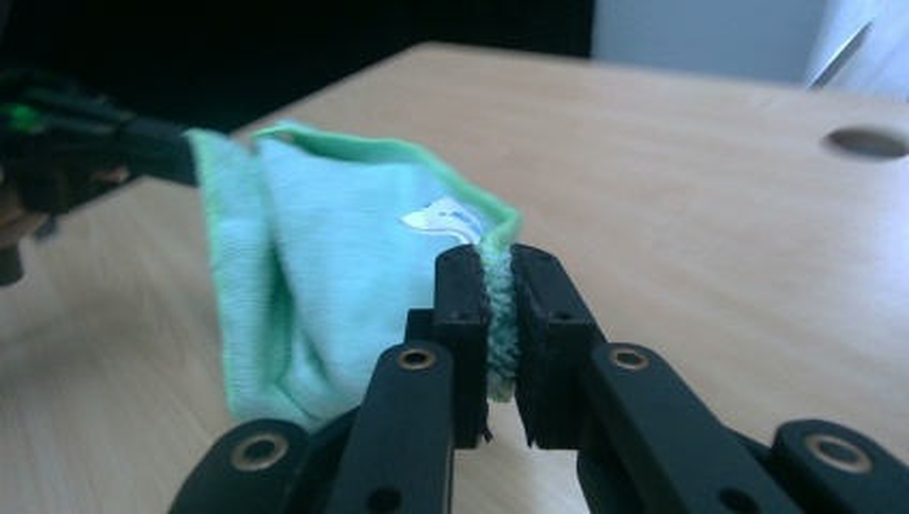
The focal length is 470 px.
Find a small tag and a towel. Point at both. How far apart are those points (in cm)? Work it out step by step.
Small tag: pixel (442, 219), depth: about 16.7 cm
Towel: pixel (339, 208), depth: about 18.1 cm
Offset across the image: about 4.0 cm
Depth offset = 18.1 - 16.7 = 1.4 cm
Distance = sqrt(offset across the image^2 + depth offset^2) = sqrt(4.0^2 + 1.4^2) = 4.2 cm
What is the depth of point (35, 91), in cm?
22.2
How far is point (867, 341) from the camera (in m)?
0.22
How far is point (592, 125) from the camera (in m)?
0.42
